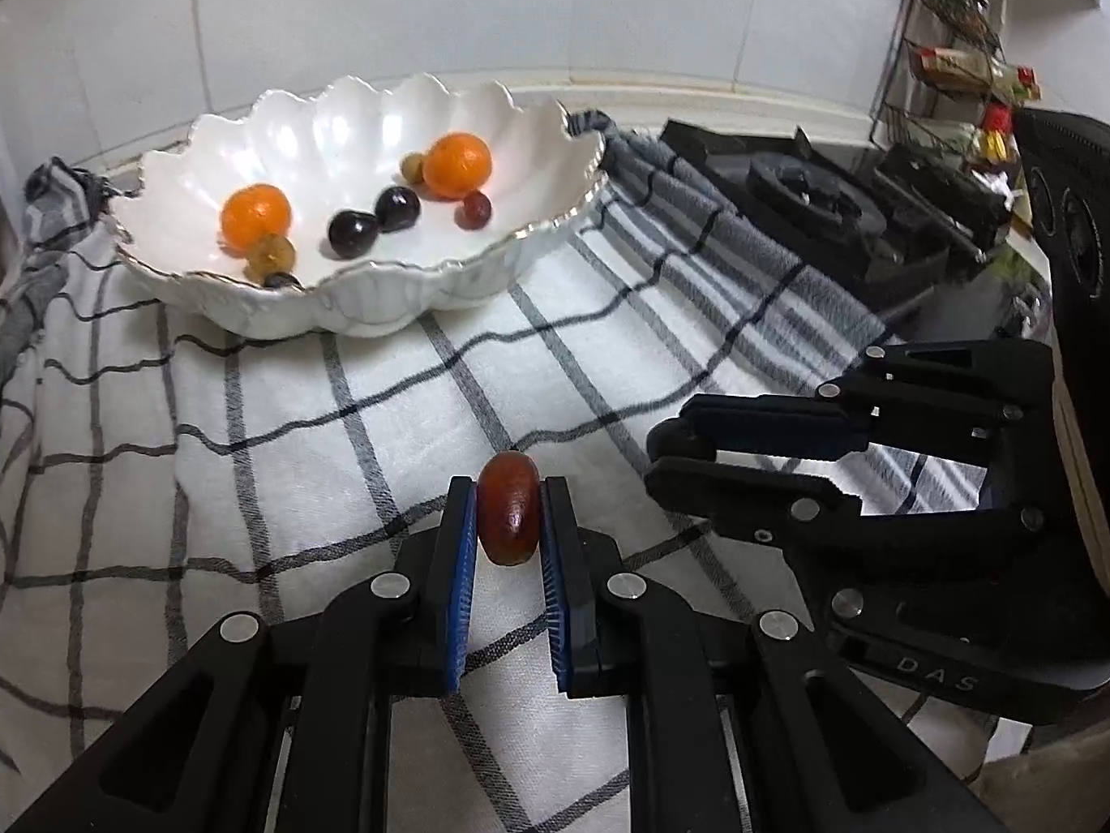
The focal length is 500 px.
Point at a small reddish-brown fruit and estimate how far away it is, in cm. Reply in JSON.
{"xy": [507, 517], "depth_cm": 11.3}
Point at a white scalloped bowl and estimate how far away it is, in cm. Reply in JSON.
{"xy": [319, 138], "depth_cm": 33.7}
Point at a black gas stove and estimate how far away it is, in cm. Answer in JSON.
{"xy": [829, 203], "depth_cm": 30.5}
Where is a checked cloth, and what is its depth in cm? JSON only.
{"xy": [270, 446], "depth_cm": 19.0}
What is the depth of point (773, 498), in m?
0.107
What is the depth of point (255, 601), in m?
0.144
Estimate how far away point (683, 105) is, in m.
0.500
